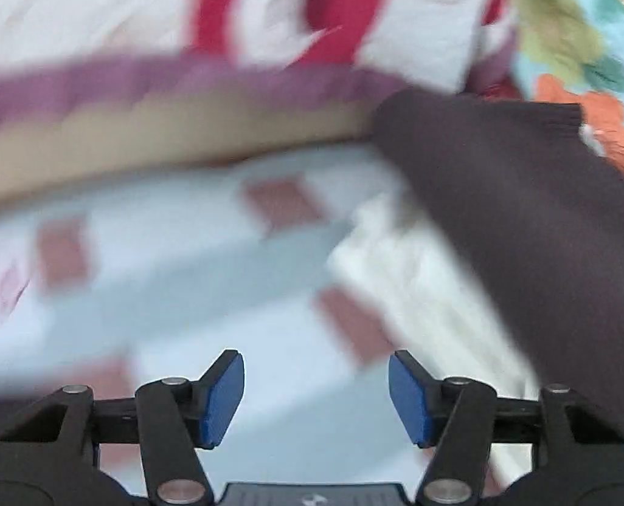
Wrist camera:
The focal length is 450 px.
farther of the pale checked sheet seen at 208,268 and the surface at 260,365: pale checked sheet seen at 208,268
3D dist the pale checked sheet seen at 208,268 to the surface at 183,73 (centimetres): 14.4
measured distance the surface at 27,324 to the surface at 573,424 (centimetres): 29.1
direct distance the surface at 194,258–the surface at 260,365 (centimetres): 9.8
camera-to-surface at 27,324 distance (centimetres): 24.8
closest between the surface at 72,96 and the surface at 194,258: surface at 72,96
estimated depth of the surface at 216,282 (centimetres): 31.5
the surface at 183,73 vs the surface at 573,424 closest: surface at 573,424
